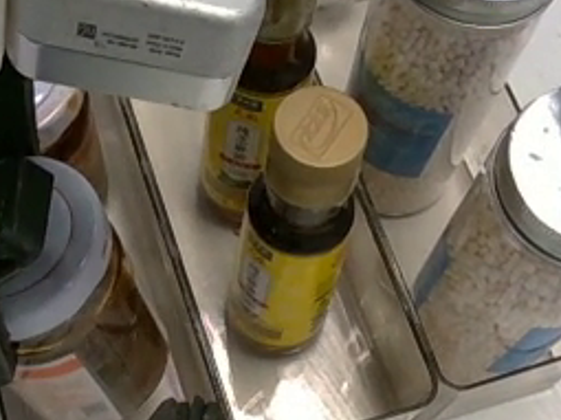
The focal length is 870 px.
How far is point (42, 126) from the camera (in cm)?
31.2
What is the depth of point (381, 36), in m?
0.311
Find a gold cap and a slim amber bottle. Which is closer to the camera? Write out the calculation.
Gold cap: at (322, 126), depth ≈ 24.7 cm
Slim amber bottle: at (278, 71), depth ≈ 30.2 cm
Compare the depths: 24.7 < 30.2
Closer to the camera: gold cap
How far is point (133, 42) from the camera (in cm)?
14.5
